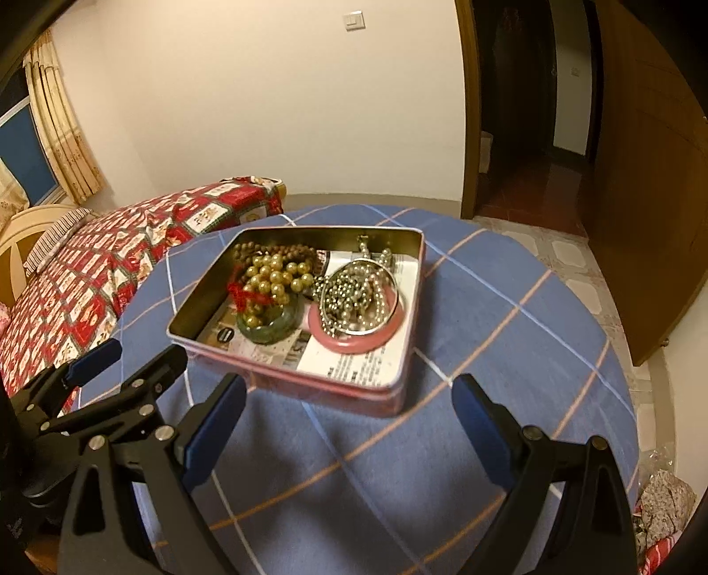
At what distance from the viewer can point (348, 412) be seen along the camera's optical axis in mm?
178

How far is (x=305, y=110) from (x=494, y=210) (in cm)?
115.1

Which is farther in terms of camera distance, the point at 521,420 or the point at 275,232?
the point at 275,232

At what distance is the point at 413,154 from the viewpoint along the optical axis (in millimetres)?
1135

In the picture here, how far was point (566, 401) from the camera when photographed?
0.136 metres

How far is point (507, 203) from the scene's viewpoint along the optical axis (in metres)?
1.361

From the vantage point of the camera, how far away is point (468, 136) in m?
0.969

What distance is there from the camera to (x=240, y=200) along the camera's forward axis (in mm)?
484

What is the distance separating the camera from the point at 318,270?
0.276m

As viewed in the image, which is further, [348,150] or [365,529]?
[348,150]

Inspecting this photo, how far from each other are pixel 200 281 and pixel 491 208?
156.6cm

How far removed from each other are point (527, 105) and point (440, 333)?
2859 mm

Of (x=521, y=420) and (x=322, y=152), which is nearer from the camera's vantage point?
(x=521, y=420)

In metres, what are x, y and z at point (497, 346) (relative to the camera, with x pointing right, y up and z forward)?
(0.116, -0.034, 0.182)

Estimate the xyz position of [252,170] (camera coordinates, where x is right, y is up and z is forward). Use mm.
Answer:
(-570, 800, 1448)

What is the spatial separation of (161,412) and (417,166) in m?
1.353

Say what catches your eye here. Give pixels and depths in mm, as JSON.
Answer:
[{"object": "blue checked bench", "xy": [509, 310], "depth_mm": 198}]

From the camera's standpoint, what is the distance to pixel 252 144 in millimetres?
1297
